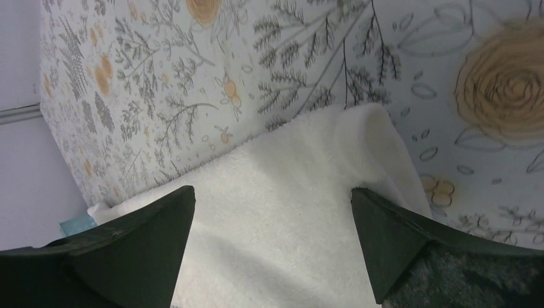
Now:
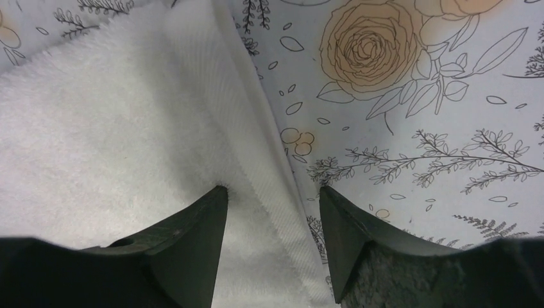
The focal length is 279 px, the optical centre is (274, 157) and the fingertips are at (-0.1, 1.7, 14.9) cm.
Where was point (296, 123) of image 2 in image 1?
[432, 170]
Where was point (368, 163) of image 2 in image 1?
[539, 231]
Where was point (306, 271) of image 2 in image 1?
out of view
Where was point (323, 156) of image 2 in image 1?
[467, 211]
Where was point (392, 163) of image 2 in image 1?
out of view
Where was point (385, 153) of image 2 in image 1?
out of view
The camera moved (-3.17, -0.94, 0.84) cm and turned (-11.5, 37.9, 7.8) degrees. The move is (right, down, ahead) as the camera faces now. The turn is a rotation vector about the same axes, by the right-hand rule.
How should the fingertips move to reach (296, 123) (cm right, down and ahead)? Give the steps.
Match in image 1: (432, 170)
Lens distortion: small
With the camera's turn undone = (432, 170) rotated by (11.5, -37.9, -7.8) degrees = (230, 106)
Parallax in x = 230 − 296 = -66 px
Pixels from centre = 230 − 274 = -44 px
Depth = (focal length × move right − pixels from centre × move ahead) ÷ parallax = (279 × (-3.17) − (-44) × 0.84) ÷ (-66) = (-884.43 − (-36.96)) ÷ (-66) = -847.47 ÷ (-66) = 12.8 cm
Right of the camera = (x − centre x) × depth ÷ focal length = (296 − 274) × 12.8 ÷ 279 = 1.0 cm
Down from the camera = (y − centre y) × depth ÷ focal length = (123 − 157) × 12.8 ÷ 279 = -1.6 cm
From the fingertips = (right, down, depth) − fingertips = (1.0, -1.6, 12.8) − (-0.1, 1.7, 14.9) = (1.1, -3.3, -2.1) cm
Would closing now pinch that exact spot? no
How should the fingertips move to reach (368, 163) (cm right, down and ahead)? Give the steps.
Match in image 1: (539, 231)
Lens distortion: small
With the camera's turn undone = (539, 231) rotated by (11.5, -37.9, -7.8) degrees = (301, 144)
Parallax in x = 301 − 368 = -67 px
Pixels from centre = 301 − 274 = 27 px
Depth = (focal length × move right − pixels from centre × move ahead) ÷ parallax = (279 × (-3.17) − 27 × 0.84) ÷ (-67) = (-884.43 − 22.68) ÷ (-67) = -907.11 ÷ (-67) = 13.5 cm
Right of the camera = (x − centre x) × depth ÷ focal length = (368 − 274) × 13.5 ÷ 279 = 4.5 cm
Down from the camera = (y − centre y) × depth ÷ focal length = (163 − 157) × 13.5 ÷ 279 = 0.3 cm
From the fingertips = (right, down, depth) − fingertips = (4.5, 0.3, 13.5) − (-0.1, 1.7, 14.9) = (4.6, -1.4, -1.4) cm
Would closing now pinch that exact spot? no
